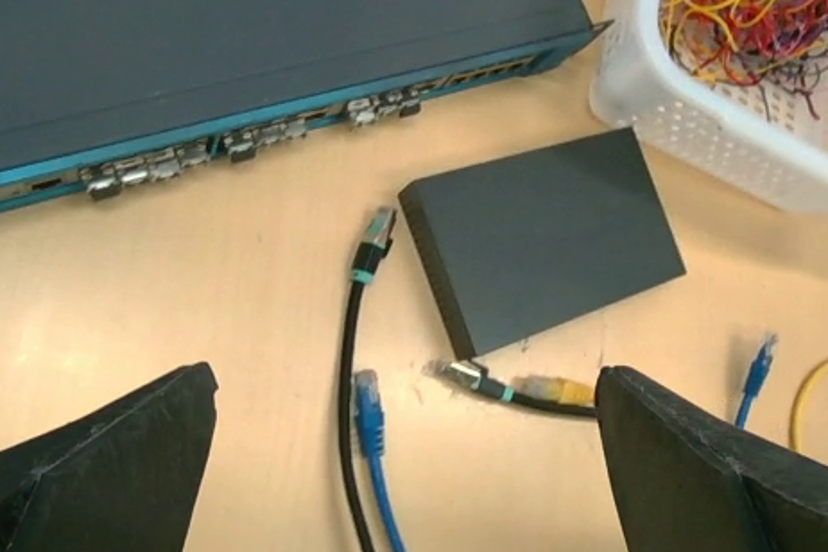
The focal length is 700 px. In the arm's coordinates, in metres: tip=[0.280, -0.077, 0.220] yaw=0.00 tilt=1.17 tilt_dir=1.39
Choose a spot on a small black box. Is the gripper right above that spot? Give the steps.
Small black box: at (533, 239)
Where the gripper would land: (256, 434)
Offset right in the image ≈ 0.141 m
Offset up in the image ≈ 0.108 m
Image right, in the arm's axes = (cos(yaw), sin(yaw)) = (cos(0.00), sin(0.00)) = (1.000, 0.000)
Image up, in the arm's axes = (-sin(yaw), cos(yaw)) = (0.000, 1.000)
Move = offset right × image right + offset up × image up = 0.141 × (1.000, 0.000) + 0.108 × (0.000, 1.000) = (0.141, 0.108) m
New position = tip + move = (0.280, -0.077) + (0.141, 0.108) = (0.421, 0.031) m
Distance to move = √(0.141² + 0.108²) = 0.178 m
Lined up (within 0.02 m)? 0.178 ≥ 0.02, so no
